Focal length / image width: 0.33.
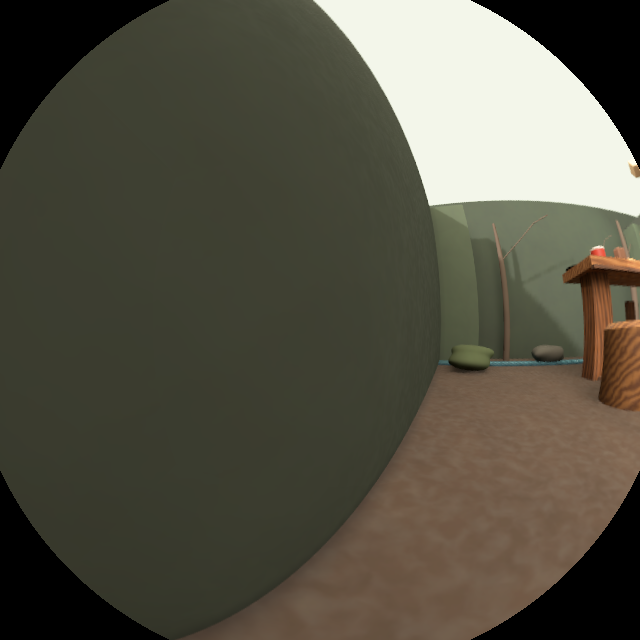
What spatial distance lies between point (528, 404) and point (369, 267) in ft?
3.87

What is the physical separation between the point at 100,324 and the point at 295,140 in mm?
225

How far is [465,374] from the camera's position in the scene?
165.9cm

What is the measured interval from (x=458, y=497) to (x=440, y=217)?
12.281ft

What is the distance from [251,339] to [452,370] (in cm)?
237.9

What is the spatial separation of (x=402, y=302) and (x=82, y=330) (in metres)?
0.54

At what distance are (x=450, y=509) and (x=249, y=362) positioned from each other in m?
0.47

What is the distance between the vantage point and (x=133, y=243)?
0.226 feet

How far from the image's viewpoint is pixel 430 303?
120.7 centimetres

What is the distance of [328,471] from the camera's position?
0.690 feet

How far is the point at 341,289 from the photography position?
0.23 m

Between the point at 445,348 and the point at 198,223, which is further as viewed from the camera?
the point at 445,348

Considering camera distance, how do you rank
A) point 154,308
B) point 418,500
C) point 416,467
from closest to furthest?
point 154,308 → point 418,500 → point 416,467

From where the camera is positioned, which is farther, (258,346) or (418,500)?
(418,500)

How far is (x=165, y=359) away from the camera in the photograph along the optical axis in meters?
0.09

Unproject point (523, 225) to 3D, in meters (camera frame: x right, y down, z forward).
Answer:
(3.789, -1.759, 2.381)

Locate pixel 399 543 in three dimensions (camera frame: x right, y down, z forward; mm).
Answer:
(130, 365, 191)

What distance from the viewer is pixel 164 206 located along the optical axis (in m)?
0.08

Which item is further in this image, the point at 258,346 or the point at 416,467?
the point at 416,467

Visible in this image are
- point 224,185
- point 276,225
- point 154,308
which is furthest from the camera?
point 276,225

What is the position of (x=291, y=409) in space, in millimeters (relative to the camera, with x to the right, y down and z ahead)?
(-23, 73, 163)

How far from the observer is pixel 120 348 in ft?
0.22

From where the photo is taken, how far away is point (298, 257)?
172mm
